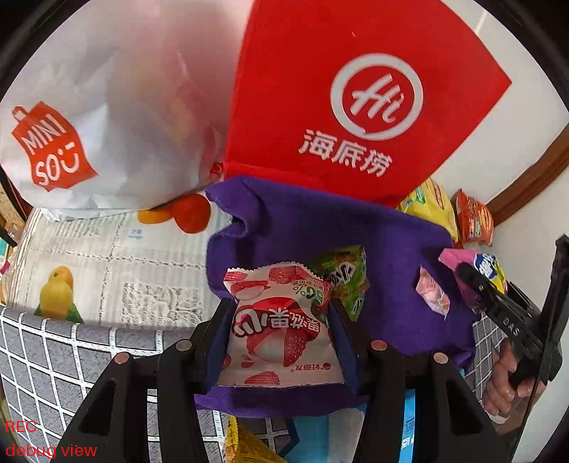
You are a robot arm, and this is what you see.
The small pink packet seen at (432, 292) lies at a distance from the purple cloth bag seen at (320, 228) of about 17 centimetres.
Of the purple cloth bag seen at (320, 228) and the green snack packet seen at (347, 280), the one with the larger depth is the purple cloth bag.
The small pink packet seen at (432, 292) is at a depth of 23 centimetres.
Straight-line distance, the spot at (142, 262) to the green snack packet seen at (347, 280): 19 centimetres.
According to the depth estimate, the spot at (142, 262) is 18 centimetres from the camera.
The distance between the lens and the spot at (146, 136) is 13 centimetres.
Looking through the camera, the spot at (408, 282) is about 25 centimetres away.
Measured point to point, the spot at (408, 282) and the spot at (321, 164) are 18 centimetres apart.
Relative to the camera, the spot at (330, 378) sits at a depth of 8 centimetres.
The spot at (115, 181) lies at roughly 14 centimetres from the camera.
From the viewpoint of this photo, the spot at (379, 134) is 17 centimetres away.
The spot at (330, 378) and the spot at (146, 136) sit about 19 centimetres from each other.
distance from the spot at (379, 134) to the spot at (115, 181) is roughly 23 centimetres
